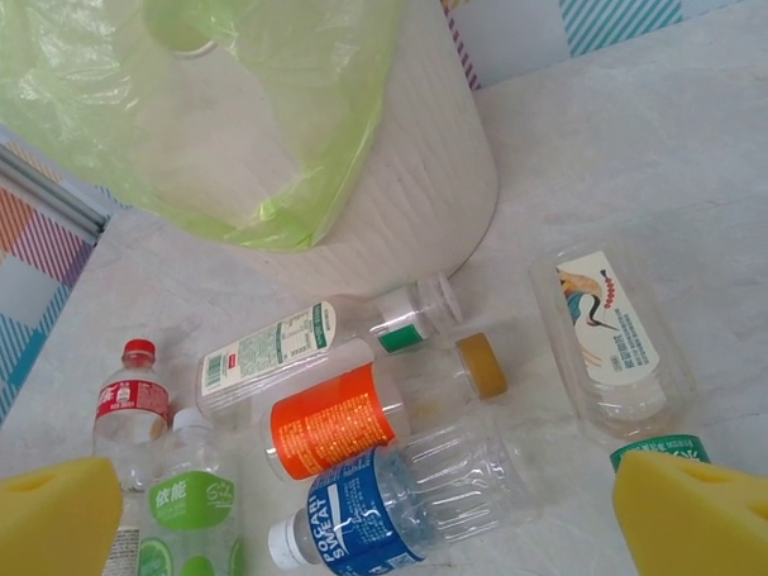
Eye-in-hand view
[request] In the camera image, if the gripper moves a little to the left, is it moving toward or away from the flat bird-label bottle at <611, 336>?
1. toward 2. away from
[reply] 2.
[request] Which direction, left or right, would you tug the red-label bottle at <133, 412> to get it farther from the middle of the image?
1. left 2. right
[reply] 1.
[request] Were the red-label bottle at <133, 412> dragged directly away from the gripper, would it drift right or left in this view?
1. left 2. right
[reply] 1.
[request] If paper is unrolled rightward across the image from beyond both, which of the blue-label bottle at <389, 507> or the white-label bottle at <273, 353> vanishes under it second?
1. the white-label bottle 2. the blue-label bottle
[reply] 2.
[request] Comparing closeness to the camera, which of these claims is accurate: the red-label bottle at <133, 412> is nearer or the flat bird-label bottle at <611, 336> is nearer?
1. the flat bird-label bottle is nearer 2. the red-label bottle is nearer
[reply] 1.
[request] In a mirrored copy of the camera image, which side of the white-label bottle at <273, 353> would the blue-label bottle at <389, 507> appear on: left or right?
1. left 2. right
[reply] 1.
